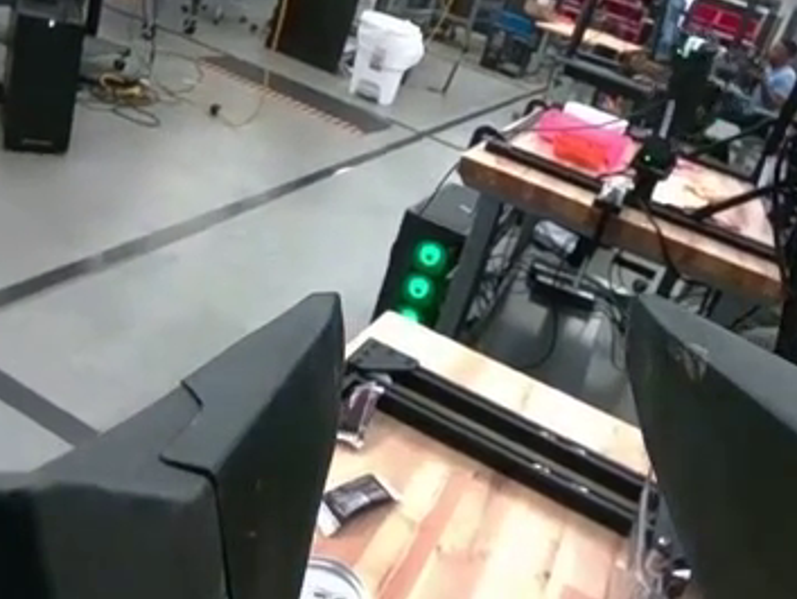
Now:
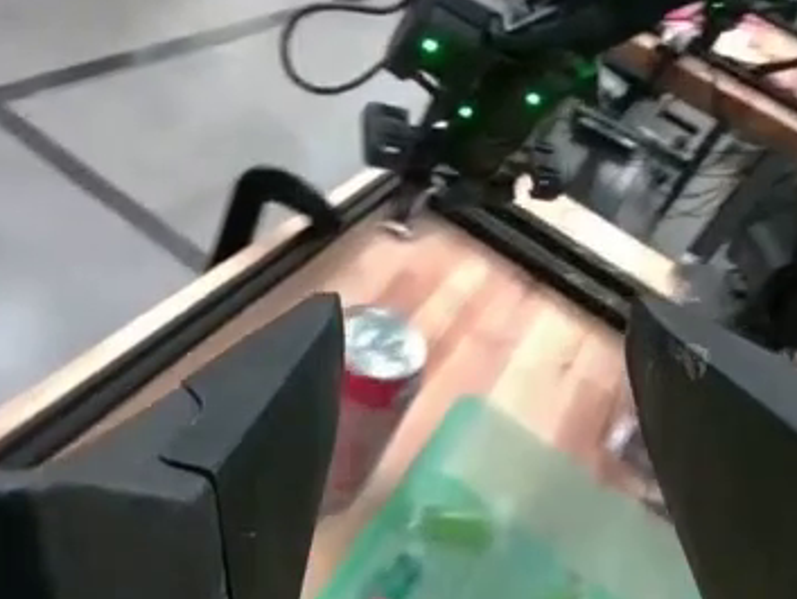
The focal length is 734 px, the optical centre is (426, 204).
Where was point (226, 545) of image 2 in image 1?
on the gripper
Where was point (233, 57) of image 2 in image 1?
[183, 255]
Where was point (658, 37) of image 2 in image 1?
[596, 193]
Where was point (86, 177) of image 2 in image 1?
[29, 400]
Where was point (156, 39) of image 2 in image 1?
[105, 246]
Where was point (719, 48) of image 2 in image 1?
[657, 197]
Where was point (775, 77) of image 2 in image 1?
[715, 218]
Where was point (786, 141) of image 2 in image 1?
[737, 279]
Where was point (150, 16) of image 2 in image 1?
[96, 224]
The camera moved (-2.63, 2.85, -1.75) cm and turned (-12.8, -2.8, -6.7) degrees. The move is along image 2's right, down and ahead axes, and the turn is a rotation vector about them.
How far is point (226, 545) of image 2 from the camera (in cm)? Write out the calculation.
In image 1: it moves with the camera, so can't triangulate
Estimated depth ≈ 5.9 cm
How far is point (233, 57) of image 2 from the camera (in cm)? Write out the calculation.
In image 1: (183, 255)
Lens distortion: small
Corrected for the turn = (183, 255) rotated by (12.8, 2.8, 6.7) degrees = (225, 64)
Parallax in x = 225 - 233 = -8 px, too small to triangulate
Estimated depth ≈ 271.4 cm
